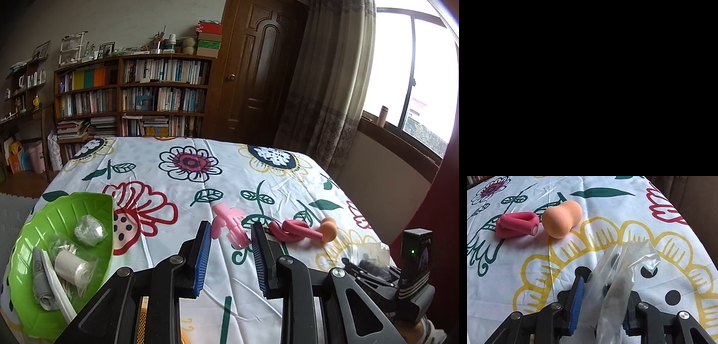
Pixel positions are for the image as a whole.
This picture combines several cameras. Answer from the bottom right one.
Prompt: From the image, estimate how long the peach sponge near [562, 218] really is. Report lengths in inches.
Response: 2.1 inches

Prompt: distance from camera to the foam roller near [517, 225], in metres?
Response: 0.145 metres

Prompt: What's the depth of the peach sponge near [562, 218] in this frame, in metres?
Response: 0.143 metres

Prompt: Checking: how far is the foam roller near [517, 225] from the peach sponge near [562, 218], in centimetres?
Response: 6.1 centimetres

